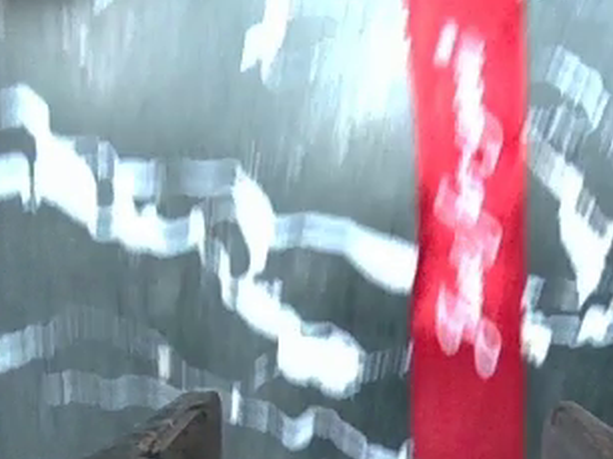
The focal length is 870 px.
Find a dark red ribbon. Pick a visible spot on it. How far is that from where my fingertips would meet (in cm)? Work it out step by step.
Where the fingertips would meet: pixel (377, 416), depth ≈ 14.9 cm
Dark red ribbon: pixel (467, 305), depth ≈ 19.5 cm
Ahead = object depth - fingertip depth = 19.5 - 14.9 = 4.6 cm
Right of the fingertips ≈ 2.0 cm
Down from the fingertips ≈ -1.9 cm
Distance = √(ahead² + right² + down²) = √(4.6² + 2.0² + (-1.9)²) = 5.4 cm
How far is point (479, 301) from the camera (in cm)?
19.5
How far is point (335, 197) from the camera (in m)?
0.19
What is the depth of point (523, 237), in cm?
19.1
